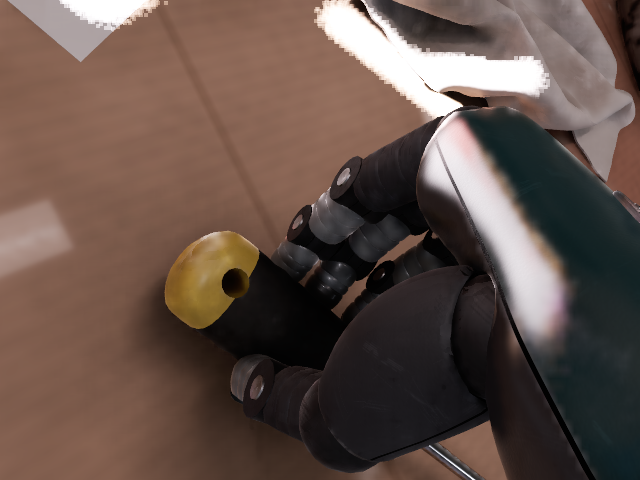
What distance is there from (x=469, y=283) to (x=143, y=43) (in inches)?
7.19

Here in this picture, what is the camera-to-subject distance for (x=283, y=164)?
257mm

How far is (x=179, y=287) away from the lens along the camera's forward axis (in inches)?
6.86

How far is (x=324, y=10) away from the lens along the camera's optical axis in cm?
29.8

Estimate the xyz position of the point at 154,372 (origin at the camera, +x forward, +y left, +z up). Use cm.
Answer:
(20.1, 5.7, -4.6)

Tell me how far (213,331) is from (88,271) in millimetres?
53

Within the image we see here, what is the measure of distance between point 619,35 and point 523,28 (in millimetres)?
248

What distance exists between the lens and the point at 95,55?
0.22 meters

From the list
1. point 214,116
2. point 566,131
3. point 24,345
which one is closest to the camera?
point 24,345

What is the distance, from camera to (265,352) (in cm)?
18.2

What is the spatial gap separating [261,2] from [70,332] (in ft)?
0.57

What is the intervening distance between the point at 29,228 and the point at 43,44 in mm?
69

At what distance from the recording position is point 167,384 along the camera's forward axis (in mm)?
202

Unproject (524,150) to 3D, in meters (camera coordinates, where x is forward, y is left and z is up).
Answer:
(0.114, -0.040, 0.018)

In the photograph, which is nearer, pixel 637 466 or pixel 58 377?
pixel 637 466

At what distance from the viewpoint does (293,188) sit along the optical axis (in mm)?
257

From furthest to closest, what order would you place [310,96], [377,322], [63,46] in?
[310,96] → [63,46] → [377,322]

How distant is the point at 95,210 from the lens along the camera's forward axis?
0.667 ft

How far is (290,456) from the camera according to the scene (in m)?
0.22

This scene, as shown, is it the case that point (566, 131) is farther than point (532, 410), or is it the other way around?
point (566, 131)

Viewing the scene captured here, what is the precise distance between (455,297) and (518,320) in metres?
0.01

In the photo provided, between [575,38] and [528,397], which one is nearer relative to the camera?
[528,397]

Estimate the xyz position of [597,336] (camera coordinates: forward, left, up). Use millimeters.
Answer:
(76, -36, -13)
